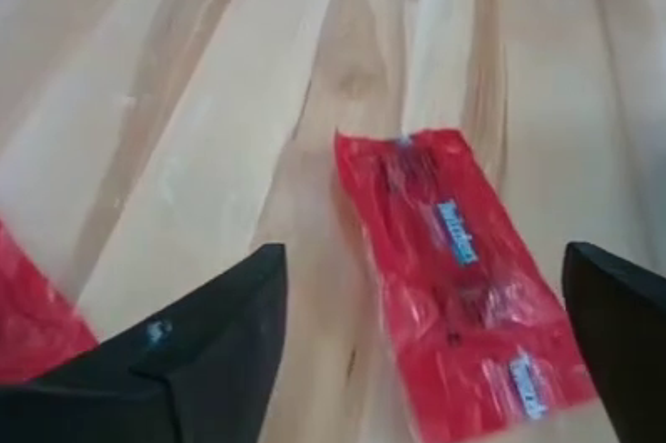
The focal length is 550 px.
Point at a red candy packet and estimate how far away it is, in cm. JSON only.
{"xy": [489, 361], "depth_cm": 16.4}
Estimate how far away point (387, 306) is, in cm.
17.0
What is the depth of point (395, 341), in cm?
16.4
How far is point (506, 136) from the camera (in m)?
0.23
